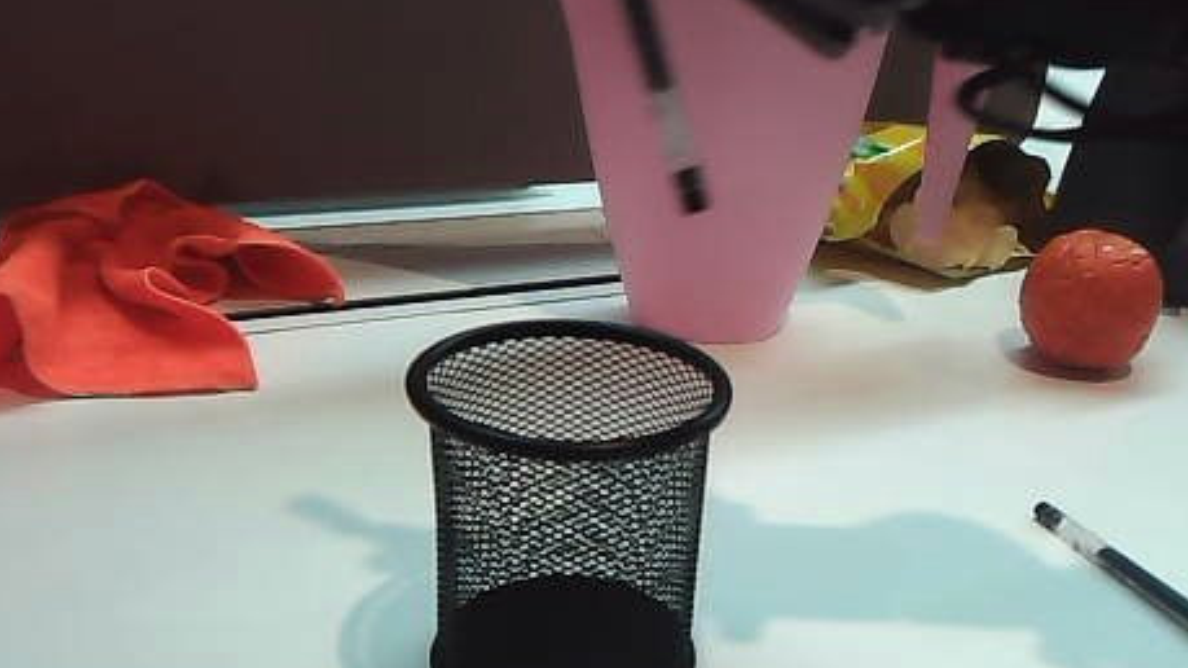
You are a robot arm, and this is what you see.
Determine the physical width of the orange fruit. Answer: 7 centimetres.
